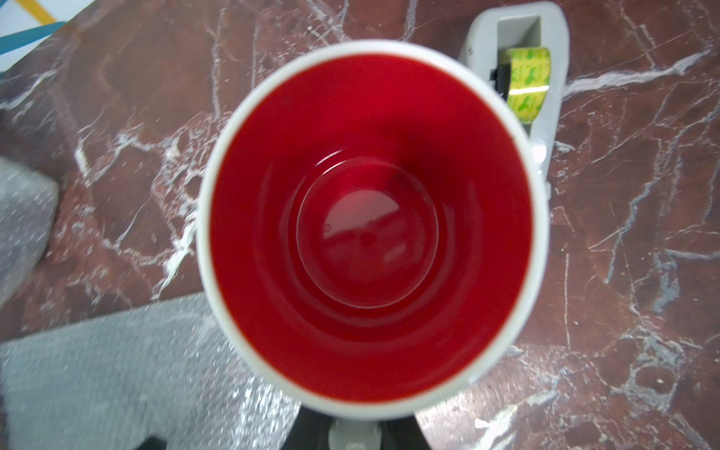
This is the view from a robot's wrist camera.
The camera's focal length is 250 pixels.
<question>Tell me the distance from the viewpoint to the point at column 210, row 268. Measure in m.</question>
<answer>I'd say 0.068 m.</answer>
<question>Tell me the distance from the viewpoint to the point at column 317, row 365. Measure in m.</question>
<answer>I'd say 0.071 m.</answer>
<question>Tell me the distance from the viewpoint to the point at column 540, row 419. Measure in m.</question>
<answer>I'd say 0.175 m.</answer>
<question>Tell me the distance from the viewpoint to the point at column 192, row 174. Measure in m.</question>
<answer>I'd say 0.248 m.</answer>
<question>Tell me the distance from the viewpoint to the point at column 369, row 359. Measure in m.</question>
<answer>I'd say 0.078 m.</answer>
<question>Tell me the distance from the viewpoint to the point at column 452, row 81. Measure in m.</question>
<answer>I'd say 0.062 m.</answer>
